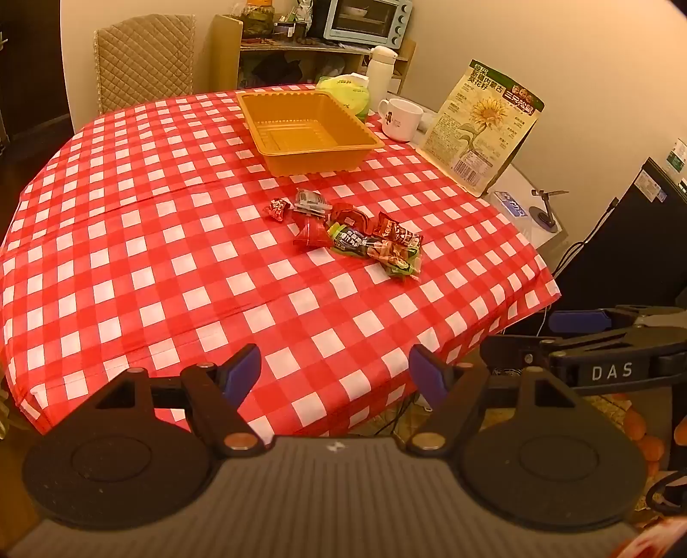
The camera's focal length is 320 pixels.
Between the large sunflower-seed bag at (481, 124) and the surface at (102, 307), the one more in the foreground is the surface at (102, 307).
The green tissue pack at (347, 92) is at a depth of 26.0 in.
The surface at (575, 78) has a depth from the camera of 29.6 in.
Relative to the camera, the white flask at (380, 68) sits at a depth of 27.7 in.
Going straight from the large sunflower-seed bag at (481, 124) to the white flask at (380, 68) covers 12.5 in.
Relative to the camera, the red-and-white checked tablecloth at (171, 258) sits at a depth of 14.4 in.
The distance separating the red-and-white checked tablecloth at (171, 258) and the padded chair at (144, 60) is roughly 44.7 in.
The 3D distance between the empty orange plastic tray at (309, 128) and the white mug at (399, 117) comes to 8.0 in.
